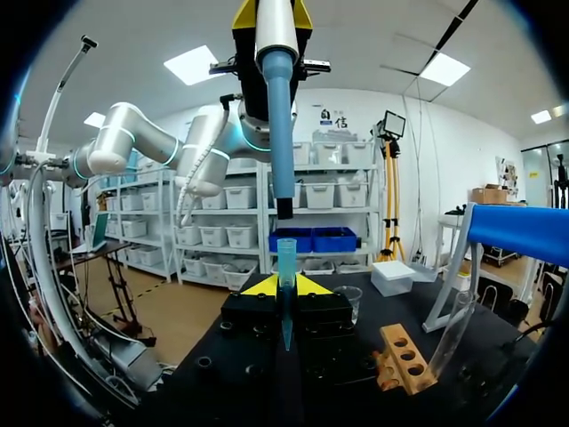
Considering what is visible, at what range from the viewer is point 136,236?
2196 millimetres

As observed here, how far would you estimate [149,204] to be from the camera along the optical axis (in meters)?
2.007

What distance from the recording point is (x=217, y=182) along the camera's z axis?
1.103 ft

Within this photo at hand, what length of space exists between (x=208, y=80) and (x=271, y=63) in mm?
2624

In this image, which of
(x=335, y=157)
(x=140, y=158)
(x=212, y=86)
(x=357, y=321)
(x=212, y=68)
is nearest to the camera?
(x=212, y=68)

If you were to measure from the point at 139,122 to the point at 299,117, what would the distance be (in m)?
2.246

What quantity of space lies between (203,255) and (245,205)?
1.010 m

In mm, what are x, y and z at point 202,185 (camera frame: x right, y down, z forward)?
(-153, -40, 309)

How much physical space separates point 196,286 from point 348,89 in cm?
335.2

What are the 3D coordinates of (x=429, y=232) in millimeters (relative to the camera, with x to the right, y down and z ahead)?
(2065, 363, 2151)

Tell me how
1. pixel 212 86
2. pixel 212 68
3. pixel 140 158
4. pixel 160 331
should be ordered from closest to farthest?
pixel 212 68 < pixel 160 331 < pixel 212 86 < pixel 140 158

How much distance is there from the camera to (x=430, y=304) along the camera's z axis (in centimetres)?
33.6

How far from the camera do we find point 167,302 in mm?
1521

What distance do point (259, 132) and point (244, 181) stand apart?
2.064 m

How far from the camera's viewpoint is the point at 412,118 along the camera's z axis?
2.100 meters

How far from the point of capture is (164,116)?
8.308ft

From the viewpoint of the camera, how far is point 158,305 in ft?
4.646

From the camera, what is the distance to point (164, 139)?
459 millimetres

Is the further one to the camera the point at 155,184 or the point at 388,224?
the point at 155,184

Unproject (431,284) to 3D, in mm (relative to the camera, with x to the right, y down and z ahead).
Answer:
(465, 248, 439)

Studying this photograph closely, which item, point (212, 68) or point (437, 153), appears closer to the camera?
point (212, 68)

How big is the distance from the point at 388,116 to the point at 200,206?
7.134ft

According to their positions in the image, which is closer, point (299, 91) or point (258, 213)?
point (258, 213)
